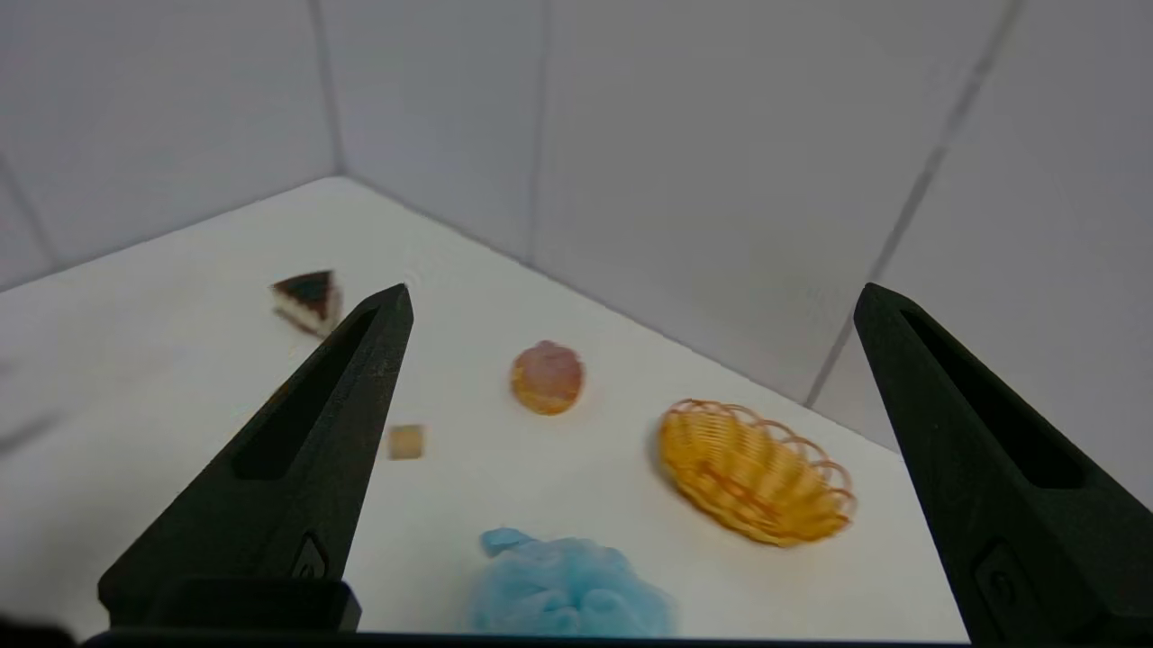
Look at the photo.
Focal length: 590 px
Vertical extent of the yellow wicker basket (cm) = 4.8
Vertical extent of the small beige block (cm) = 1.6
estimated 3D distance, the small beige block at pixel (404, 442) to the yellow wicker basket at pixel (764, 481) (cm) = 33.4
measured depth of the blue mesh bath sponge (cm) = 35.7
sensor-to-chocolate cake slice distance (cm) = 63.8
